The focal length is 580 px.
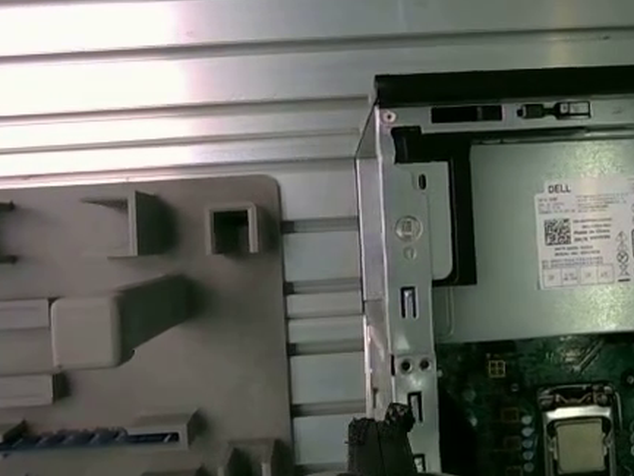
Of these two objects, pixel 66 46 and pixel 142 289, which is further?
pixel 66 46

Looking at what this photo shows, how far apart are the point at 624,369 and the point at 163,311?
0.935ft

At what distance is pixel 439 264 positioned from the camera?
0.211 m

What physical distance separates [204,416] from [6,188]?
0.647 feet

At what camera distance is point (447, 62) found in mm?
379

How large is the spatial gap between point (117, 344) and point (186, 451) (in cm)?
16.6

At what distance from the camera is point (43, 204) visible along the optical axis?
37.7 cm

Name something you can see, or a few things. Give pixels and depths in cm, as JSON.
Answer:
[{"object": "grey fixture plate", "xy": [94, 239], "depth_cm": 37.5}]

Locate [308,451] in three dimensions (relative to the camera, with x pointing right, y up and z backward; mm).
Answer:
(-5, -139, -381)

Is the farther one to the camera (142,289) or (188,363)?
(188,363)

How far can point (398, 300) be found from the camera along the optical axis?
21.0cm

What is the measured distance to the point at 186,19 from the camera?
381 mm

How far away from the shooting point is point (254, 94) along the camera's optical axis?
0.380 meters

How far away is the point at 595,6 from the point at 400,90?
253 mm

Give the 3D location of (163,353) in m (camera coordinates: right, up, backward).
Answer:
(-0.097, -0.073, -0.375)

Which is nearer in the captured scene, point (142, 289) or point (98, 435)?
point (142, 289)

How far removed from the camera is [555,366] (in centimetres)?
36.2

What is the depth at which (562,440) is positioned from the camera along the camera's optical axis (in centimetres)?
35.6
